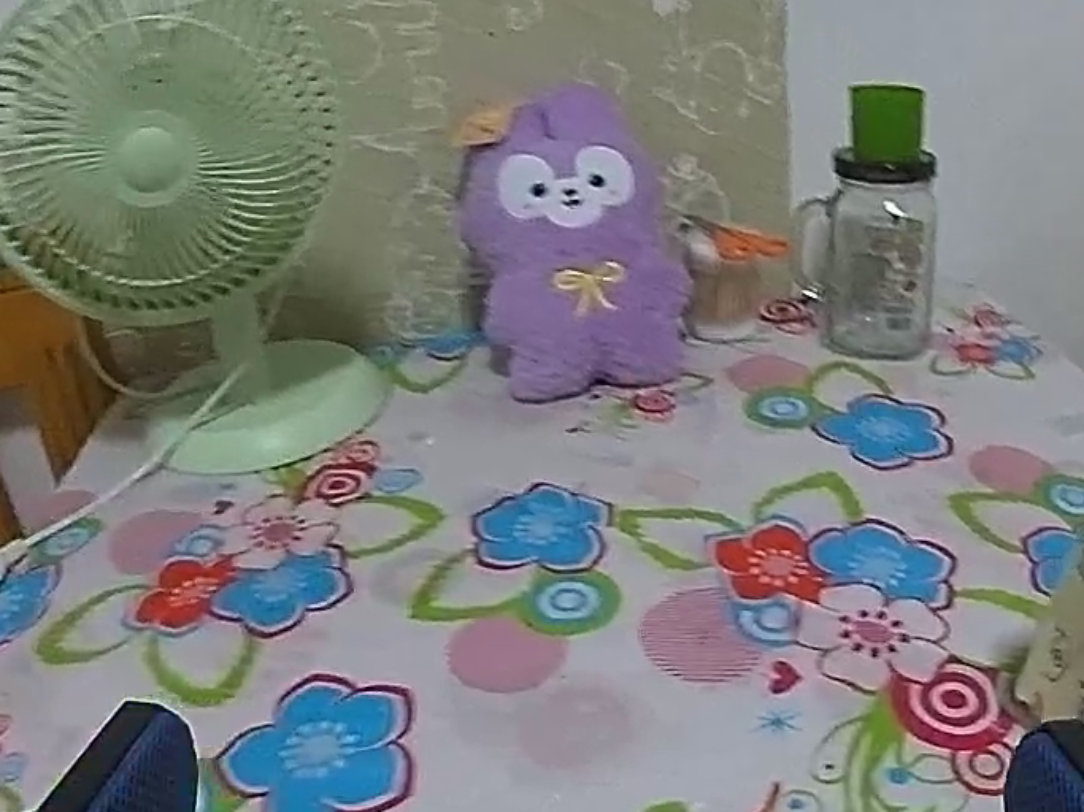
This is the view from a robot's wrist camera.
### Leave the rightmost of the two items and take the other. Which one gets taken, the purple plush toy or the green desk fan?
the green desk fan

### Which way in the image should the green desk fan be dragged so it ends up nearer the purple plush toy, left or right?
right

